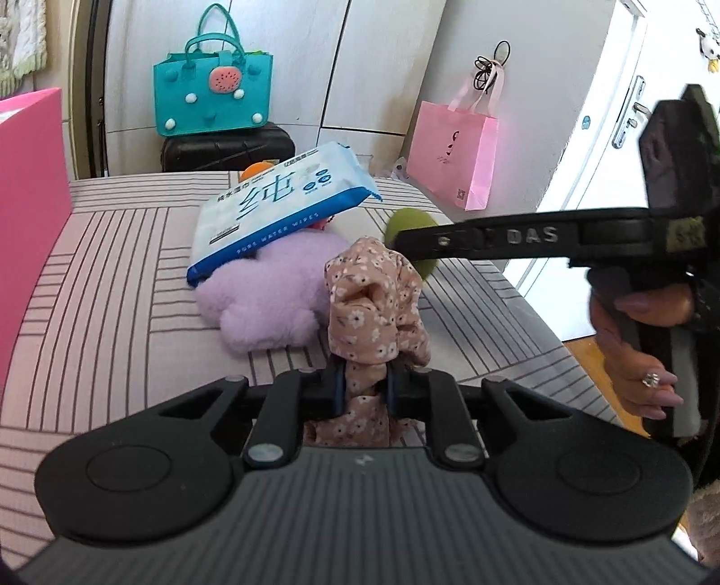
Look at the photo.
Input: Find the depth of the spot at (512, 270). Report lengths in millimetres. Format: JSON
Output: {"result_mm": 829}
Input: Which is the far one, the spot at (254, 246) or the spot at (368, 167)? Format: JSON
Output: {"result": "spot at (368, 167)"}
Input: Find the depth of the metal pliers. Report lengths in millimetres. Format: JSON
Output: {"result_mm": null}
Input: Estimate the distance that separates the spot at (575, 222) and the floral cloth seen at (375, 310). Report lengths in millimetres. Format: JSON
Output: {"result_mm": 82}
